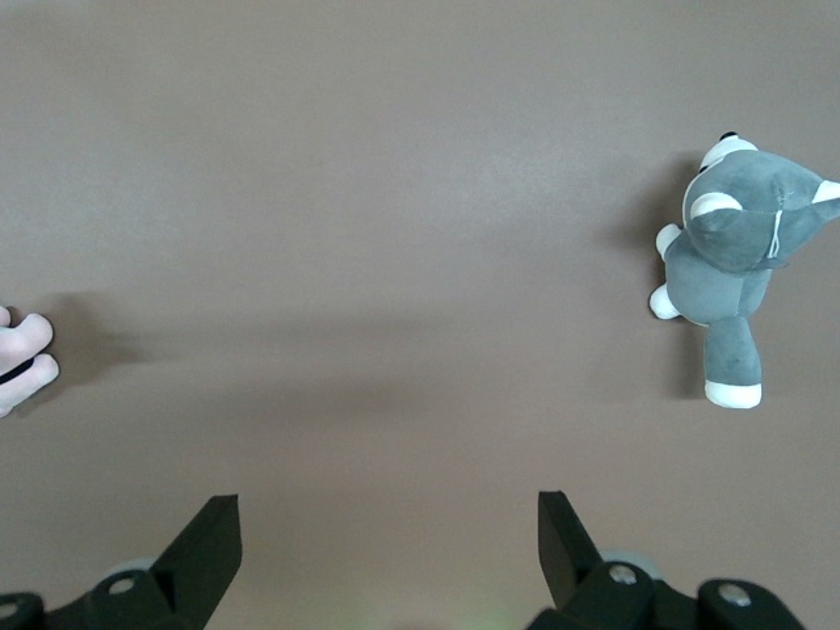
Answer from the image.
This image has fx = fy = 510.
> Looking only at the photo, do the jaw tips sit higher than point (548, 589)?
Yes
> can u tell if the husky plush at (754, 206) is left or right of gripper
Right
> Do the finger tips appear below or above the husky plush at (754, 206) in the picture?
Below
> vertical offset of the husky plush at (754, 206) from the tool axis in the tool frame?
124mm up
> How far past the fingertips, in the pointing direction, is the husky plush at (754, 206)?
295mm
